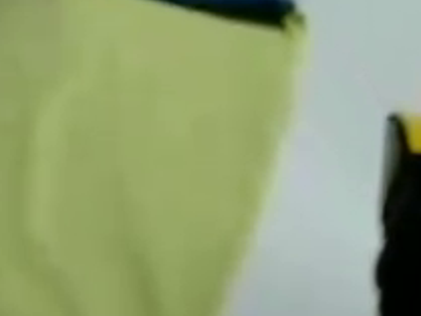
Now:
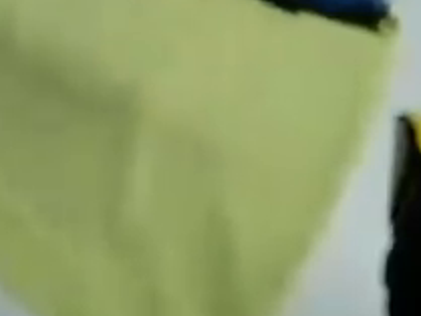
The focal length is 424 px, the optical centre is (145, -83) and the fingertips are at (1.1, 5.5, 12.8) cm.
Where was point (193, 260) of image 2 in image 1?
[117, 277]
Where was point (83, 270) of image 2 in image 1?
[3, 295]
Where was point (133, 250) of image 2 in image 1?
[52, 271]
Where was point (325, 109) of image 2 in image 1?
[234, 112]
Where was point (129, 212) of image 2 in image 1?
[42, 230]
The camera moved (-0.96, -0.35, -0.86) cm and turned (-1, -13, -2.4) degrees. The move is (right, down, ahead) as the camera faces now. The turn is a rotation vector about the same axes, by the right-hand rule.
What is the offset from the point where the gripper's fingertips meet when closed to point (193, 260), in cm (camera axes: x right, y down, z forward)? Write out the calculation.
In image 1: (117, 277)
Lens distortion: too large to triangulate
Depth ≈ 13.8 cm
Right of the camera ≈ 2.1 cm
Down from the camera ≈ 14.8 cm
From the fingertips = (right, down, depth) - fingertips = (2.1, 14.8, 13.8) - (1.1, 5.5, 12.8) = (1.0, 9.3, 1.0) cm
If I closed now, would that point be between the fingertips? no
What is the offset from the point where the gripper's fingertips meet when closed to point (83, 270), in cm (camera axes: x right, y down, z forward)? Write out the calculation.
In image 1: (3, 295)
Lens distortion: too large to triangulate
Depth ≈ 13.8 cm
Right of the camera ≈ -2.7 cm
Down from the camera ≈ 15.7 cm
From the fingertips = (right, down, depth) - fingertips = (-2.7, 15.7, 13.8) - (1.1, 5.5, 12.8) = (-3.8, 10.2, 1.0) cm
If I closed now, would that point be between the fingertips? no
